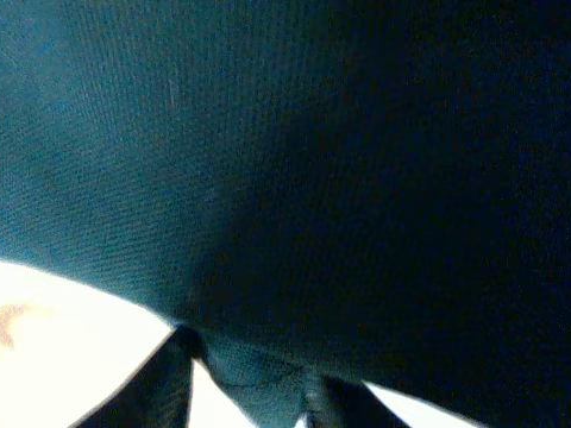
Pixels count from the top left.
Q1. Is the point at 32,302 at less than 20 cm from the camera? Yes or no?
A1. yes

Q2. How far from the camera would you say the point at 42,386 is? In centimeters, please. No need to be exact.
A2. 19 cm

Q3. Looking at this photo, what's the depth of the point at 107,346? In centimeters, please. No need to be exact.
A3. 14 cm

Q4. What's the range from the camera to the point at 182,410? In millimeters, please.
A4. 77 mm

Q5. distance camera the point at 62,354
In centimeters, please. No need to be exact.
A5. 16 cm

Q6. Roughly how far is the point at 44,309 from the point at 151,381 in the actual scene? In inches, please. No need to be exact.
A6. 5 in

